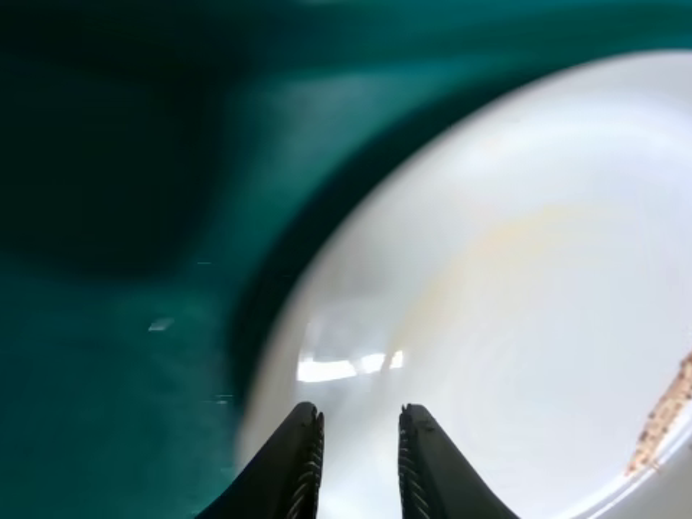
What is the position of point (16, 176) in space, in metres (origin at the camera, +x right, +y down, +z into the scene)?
(-0.063, -0.016, 0.091)

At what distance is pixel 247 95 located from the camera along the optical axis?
9.5 centimetres

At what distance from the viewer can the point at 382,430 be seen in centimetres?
13.7

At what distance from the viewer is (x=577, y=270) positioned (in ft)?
0.440

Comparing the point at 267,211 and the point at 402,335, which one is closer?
the point at 267,211

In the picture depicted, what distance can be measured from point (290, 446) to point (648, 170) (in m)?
0.120

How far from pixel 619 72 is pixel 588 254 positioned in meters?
0.049

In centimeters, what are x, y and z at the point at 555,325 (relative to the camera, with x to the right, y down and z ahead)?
(6.4, 2.0, 14.0)

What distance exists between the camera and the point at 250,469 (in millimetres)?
66

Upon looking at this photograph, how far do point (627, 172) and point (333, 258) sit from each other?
8.5 centimetres

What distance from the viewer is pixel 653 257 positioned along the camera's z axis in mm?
140

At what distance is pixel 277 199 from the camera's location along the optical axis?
0.344ft

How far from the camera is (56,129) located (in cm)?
8.9

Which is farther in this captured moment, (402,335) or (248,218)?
(402,335)

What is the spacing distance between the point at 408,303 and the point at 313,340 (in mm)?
27

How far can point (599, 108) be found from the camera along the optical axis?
0.374 ft

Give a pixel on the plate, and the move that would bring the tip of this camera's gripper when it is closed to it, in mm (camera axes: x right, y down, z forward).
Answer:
(575,290), offset (66, -25, 42)

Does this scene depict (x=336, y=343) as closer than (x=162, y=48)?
No
